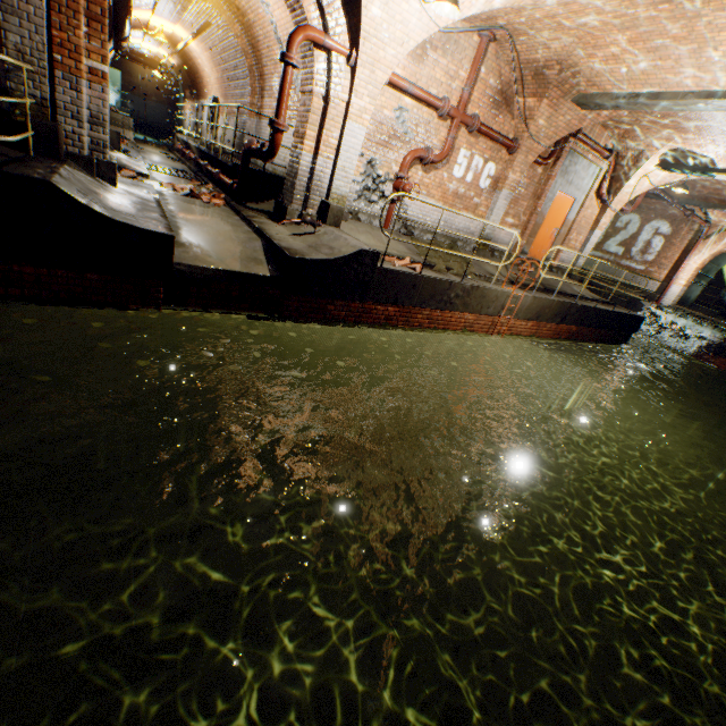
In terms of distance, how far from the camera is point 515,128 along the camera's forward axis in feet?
30.6

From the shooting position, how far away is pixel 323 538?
725cm

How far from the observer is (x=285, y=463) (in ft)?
26.1

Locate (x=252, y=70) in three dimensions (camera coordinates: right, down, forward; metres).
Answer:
(-3.45, -9.11, 11.32)

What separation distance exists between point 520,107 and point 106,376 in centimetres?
1068

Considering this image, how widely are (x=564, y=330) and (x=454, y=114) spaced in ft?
23.3

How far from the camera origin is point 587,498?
1148 centimetres

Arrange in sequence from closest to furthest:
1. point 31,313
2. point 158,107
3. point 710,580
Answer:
point 31,313, point 710,580, point 158,107

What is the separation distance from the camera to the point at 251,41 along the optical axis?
10547 mm

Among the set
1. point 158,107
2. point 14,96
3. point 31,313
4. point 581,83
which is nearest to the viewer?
point 31,313

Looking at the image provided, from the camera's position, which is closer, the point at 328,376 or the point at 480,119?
the point at 328,376

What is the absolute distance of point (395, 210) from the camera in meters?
8.95

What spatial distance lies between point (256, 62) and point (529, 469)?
15.1m

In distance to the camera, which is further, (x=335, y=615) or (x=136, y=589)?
(x=335, y=615)

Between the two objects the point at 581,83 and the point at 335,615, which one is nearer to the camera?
the point at 335,615

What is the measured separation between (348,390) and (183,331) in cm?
364

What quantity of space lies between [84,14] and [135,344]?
4642 mm

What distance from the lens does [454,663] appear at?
6160mm

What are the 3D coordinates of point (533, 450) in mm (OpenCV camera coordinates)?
(5765, 2969, 12258)

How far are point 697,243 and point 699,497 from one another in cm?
1208

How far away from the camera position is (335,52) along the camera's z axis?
6.58 metres

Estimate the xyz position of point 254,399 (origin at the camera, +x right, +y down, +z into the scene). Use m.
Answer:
(-2.18, 0.74, 7.29)

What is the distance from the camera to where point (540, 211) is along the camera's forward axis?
11289 mm
